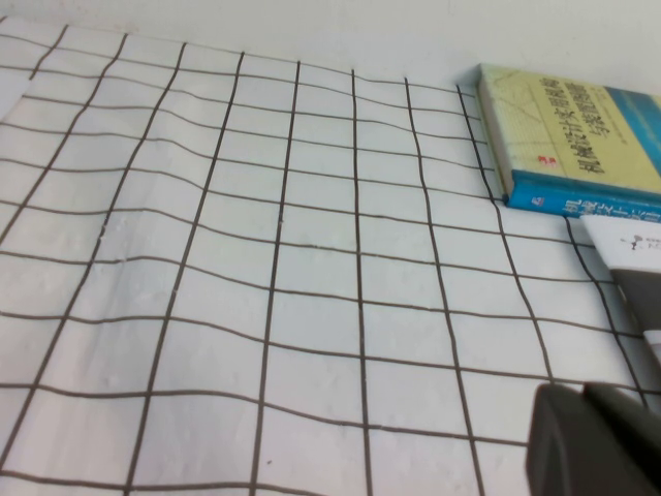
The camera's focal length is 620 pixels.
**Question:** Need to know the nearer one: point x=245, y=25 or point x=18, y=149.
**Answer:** Point x=18, y=149

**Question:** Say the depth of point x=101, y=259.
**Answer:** Around 13.0 inches

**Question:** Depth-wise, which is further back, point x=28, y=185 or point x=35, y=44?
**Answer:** Point x=35, y=44

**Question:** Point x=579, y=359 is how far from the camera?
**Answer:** Around 13.6 inches

